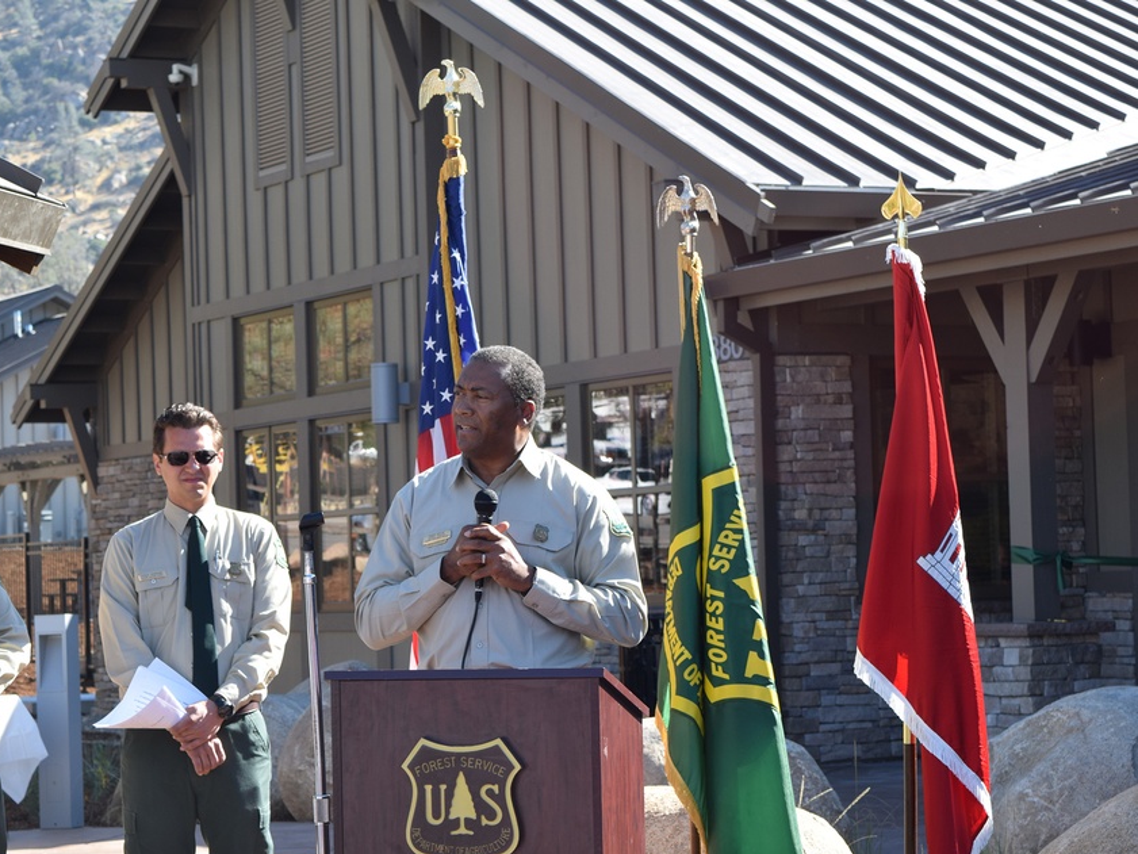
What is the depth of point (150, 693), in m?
5.492
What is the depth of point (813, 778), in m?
8.320
